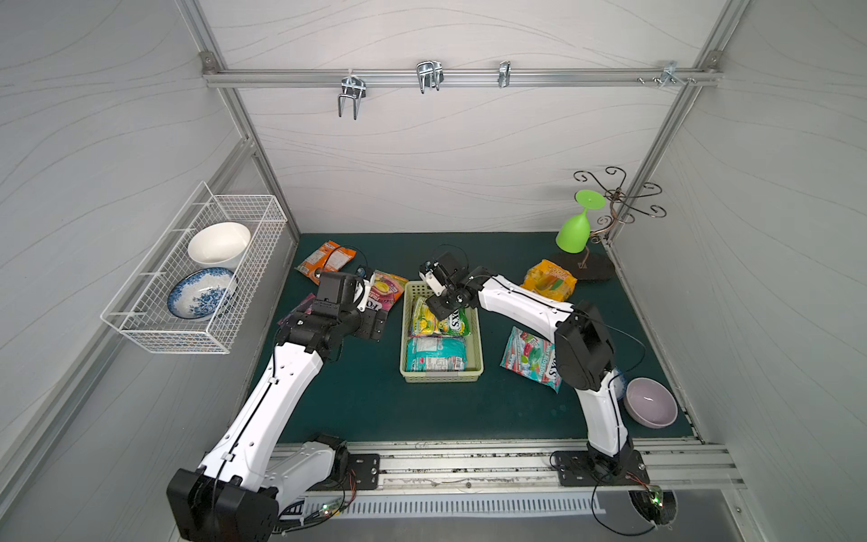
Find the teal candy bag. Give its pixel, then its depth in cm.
(422, 353), 90.6 cm
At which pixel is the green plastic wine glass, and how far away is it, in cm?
(573, 236), 92.6 cm
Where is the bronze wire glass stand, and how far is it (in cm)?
(584, 265), 113.4 cm
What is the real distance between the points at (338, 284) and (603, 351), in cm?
46.5
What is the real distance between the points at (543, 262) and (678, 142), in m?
0.505
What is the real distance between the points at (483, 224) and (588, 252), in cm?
38.7
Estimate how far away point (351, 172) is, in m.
1.068
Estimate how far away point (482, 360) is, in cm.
84.5
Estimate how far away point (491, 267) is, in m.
0.686
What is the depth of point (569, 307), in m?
0.566
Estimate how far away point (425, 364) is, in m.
0.883
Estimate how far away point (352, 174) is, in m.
1.075
